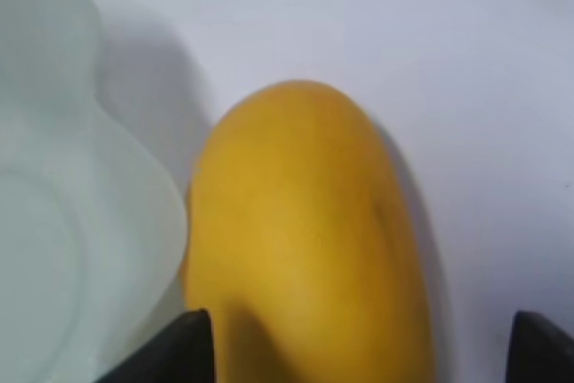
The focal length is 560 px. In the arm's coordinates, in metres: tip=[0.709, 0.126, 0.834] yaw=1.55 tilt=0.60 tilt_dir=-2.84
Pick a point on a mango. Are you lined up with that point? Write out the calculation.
Mango: at (312, 292)
Where the gripper would land if lowered vertically: (361, 349)
Error right in the image ≈ -0.011 m
Error up in the image ≈ 0.012 m
Image right, in the arm's axes = (cos(yaw), sin(yaw)) = (cos(1.55), sin(1.55)) = (0.021, 1.000)
Image up, in the arm's axes = (-sin(yaw), cos(yaw)) = (-1.000, 0.021)
Move = error right × image right + error up × image up = -0.011 × (0.021, 1.000) + 0.012 × (-1.000, 0.021) = (-0.012, -0.011) m
New position = tip + move = (0.709, 0.126) + (-0.012, -0.011) = (0.697, 0.115) m
Distance to move = √((-0.012)² + (-0.011)²) = 0.016 m
Lined up (within 0.02 m)? 0.016 < 0.02, so yes
